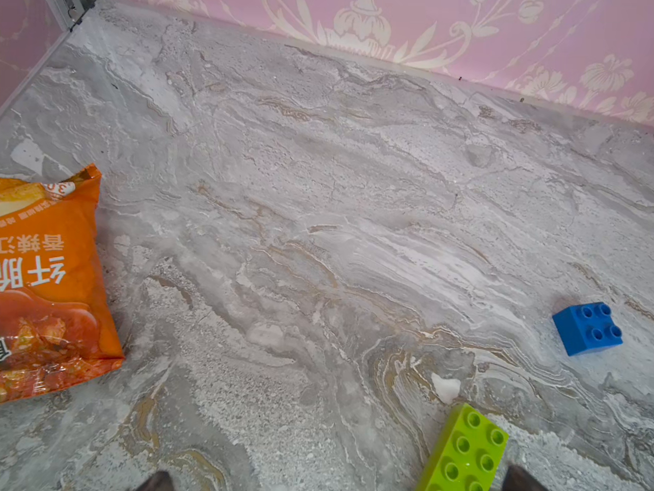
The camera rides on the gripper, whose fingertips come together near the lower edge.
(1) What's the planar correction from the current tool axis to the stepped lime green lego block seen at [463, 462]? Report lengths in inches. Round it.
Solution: 3 to the right, 4 down
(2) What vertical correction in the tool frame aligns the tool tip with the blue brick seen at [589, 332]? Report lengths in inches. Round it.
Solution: 2 down
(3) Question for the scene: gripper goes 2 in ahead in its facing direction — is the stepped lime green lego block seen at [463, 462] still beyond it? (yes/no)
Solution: Yes.
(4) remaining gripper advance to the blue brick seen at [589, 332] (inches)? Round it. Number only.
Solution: 6
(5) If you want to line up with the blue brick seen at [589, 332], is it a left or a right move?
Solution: right
